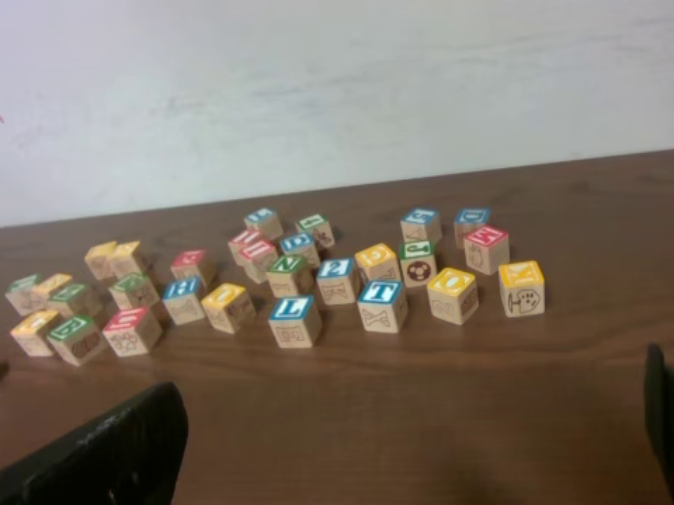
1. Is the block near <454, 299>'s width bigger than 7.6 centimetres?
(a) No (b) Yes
a
